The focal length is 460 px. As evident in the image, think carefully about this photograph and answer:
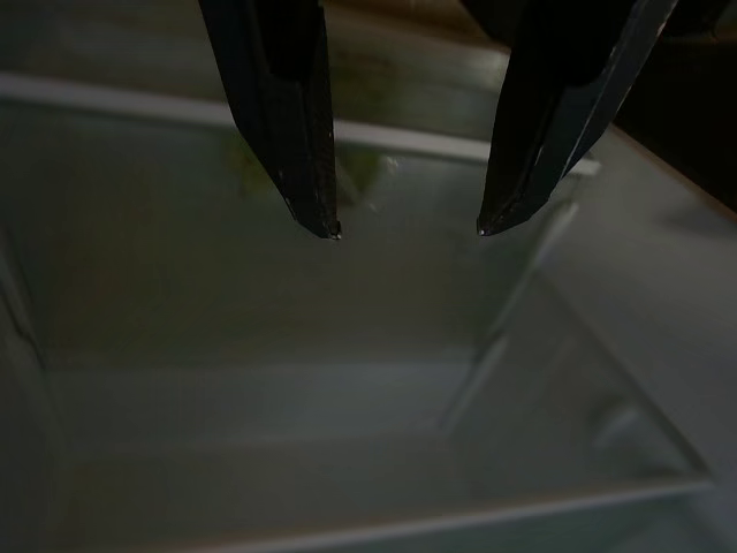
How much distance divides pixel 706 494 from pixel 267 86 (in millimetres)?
349

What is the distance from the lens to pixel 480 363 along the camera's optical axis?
21.00 inches

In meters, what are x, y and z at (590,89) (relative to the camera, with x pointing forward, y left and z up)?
(0.065, -0.032, 0.028)

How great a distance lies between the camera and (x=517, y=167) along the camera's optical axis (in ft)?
0.270

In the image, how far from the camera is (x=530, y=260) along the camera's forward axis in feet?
1.472

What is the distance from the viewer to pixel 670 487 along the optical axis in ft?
0.882

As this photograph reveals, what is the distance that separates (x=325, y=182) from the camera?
0.088 meters

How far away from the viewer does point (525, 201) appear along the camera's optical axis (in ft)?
0.280

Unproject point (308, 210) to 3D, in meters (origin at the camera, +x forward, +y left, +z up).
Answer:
(0.091, 0.012, 0.015)

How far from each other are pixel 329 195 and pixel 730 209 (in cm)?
30.6

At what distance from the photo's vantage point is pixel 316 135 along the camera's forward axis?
7.7 centimetres

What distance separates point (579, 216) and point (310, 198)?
374 millimetres

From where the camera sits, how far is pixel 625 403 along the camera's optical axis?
1.120ft

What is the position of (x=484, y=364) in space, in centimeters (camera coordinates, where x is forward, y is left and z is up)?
(52.8, -13.4, -9.2)

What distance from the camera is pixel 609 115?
0.070 m
